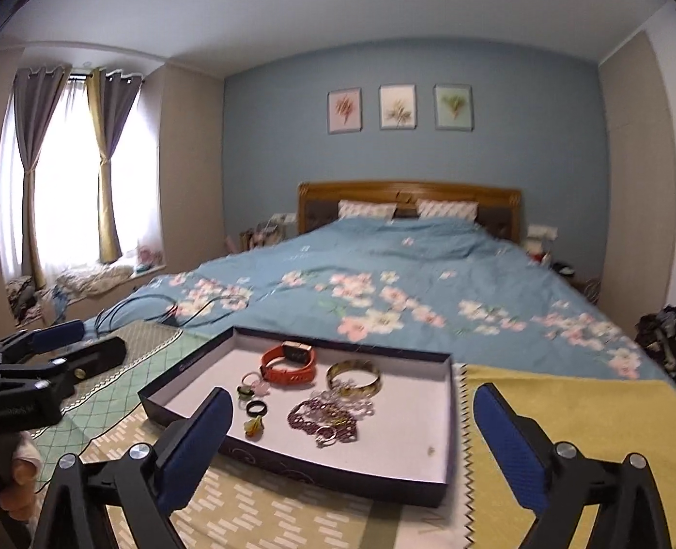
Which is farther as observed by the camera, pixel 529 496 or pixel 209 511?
pixel 209 511

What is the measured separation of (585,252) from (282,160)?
9.081 feet

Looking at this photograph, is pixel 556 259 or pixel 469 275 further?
pixel 556 259

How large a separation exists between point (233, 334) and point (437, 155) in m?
2.202

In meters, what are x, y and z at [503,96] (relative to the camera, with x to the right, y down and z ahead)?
(1.277, -1.477, 1.794)

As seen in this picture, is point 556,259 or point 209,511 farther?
point 556,259

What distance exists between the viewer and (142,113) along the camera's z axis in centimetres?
203.6

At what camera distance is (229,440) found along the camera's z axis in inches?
7.72

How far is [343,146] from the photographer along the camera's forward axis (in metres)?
2.367

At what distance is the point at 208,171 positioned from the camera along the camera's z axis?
8.744 ft

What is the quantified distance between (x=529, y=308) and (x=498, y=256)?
2.572 feet

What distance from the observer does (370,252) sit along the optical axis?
52.49 inches

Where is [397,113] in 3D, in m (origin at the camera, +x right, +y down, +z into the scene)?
(0.461, -1.331, 2.141)

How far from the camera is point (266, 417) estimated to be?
26.2 cm

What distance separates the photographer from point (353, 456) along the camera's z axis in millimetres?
213

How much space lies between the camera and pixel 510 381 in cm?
28.3

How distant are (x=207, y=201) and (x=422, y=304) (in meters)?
2.580

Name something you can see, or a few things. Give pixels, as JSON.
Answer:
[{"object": "curtained window", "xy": [74, 180]}]
